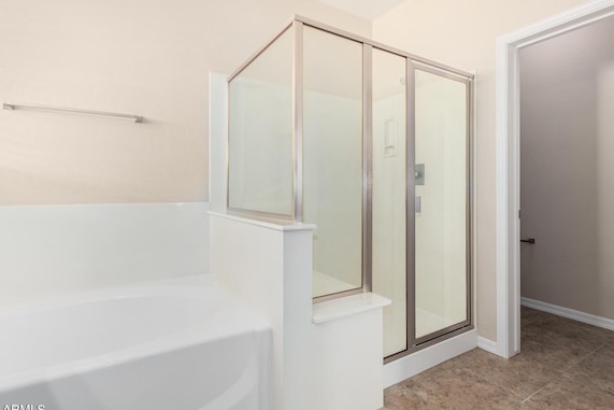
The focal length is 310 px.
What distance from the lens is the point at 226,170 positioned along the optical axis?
2200 mm

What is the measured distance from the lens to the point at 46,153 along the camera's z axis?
5.60ft

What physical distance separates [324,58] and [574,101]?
2150 millimetres

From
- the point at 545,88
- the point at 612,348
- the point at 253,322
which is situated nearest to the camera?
the point at 253,322

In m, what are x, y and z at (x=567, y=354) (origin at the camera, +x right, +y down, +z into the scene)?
(1.62, 0.93, 1.93)

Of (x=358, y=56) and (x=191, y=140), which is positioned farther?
(x=191, y=140)

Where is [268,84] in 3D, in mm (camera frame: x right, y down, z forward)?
(-221, -693, 1795)

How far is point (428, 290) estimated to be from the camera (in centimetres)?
205

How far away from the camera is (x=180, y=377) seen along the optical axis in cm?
116

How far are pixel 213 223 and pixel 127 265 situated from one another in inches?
21.7

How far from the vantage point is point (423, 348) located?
5.98 ft

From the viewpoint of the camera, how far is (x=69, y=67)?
1.74 metres

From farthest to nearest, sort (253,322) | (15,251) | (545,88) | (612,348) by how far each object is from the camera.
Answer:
(545,88)
(612,348)
(15,251)
(253,322)

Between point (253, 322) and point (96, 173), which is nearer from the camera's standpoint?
point (253, 322)

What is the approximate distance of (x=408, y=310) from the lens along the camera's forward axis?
185 cm

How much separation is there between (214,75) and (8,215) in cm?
139

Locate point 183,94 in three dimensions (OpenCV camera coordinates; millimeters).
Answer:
(-802, -721, 2041)

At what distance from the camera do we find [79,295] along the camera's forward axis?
174 cm

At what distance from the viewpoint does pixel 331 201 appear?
179 centimetres

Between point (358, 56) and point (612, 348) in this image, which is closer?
point (358, 56)

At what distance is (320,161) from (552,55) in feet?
7.72

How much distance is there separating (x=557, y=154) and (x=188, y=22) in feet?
9.83

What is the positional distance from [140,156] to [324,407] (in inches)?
66.5
